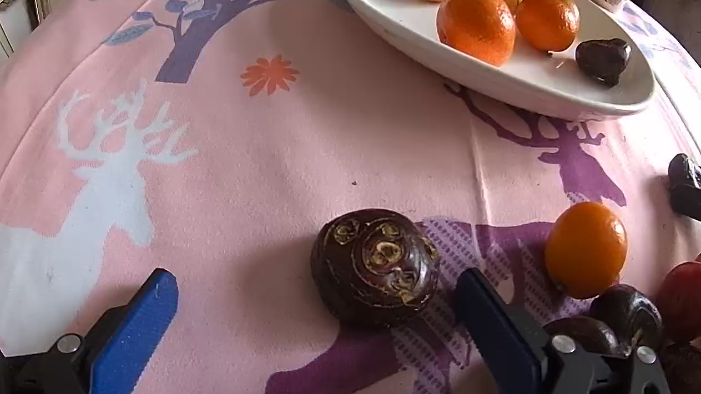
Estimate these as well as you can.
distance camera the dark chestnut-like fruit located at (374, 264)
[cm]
About 9.9cm

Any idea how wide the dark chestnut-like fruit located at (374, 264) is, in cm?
About 4.1cm

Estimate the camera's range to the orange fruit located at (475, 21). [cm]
About 14.0cm

